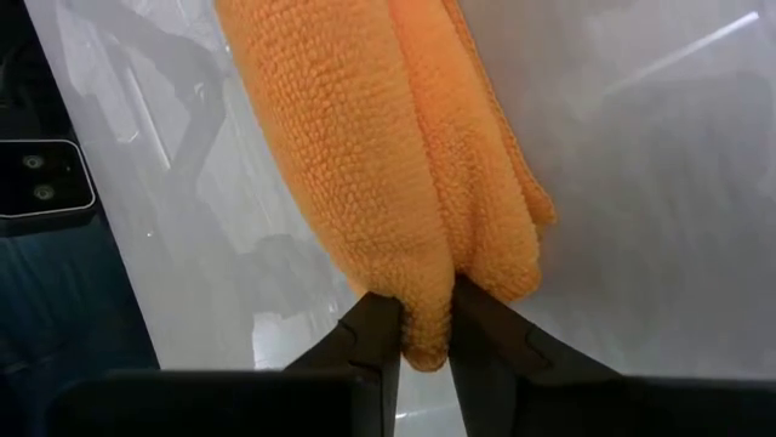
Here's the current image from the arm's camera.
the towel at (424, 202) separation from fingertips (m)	0.03
